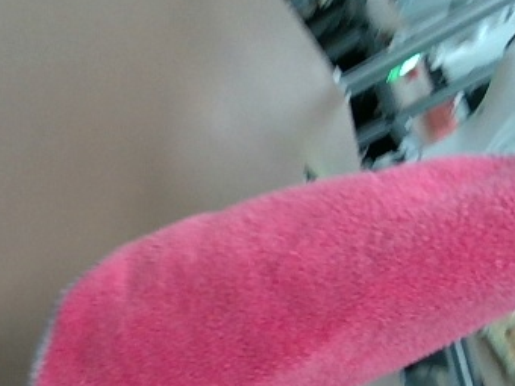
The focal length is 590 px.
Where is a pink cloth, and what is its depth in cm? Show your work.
Location: (297, 323)
Edges: (283, 191), (378, 375)
Apparent span = sqrt((378 - 283)**2 + (375 - 191)**2) = 207 px
Real span ~ 7.7 cm
Depth = focal length * real span / apparent span = 590 * 7.7 / 207 = 21.9 cm
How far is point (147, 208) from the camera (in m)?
0.536
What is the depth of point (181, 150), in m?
0.636
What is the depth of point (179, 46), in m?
0.747
